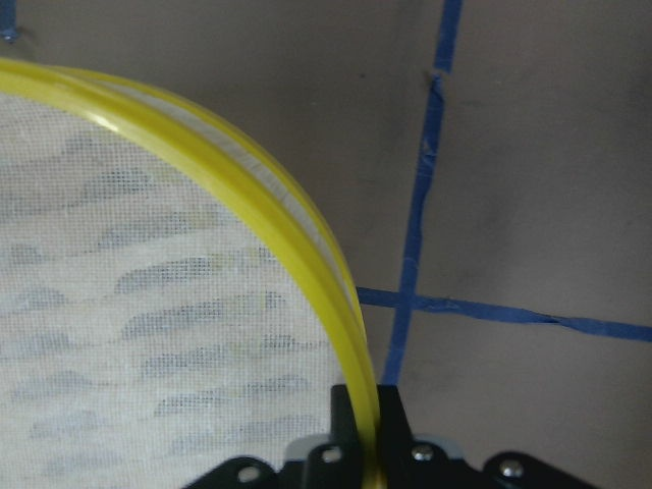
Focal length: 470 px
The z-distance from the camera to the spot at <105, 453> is 183 mm.
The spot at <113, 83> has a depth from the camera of 118 mm.
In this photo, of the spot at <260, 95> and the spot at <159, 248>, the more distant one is the spot at <260, 95>.
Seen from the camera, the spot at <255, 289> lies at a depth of 158 mm.
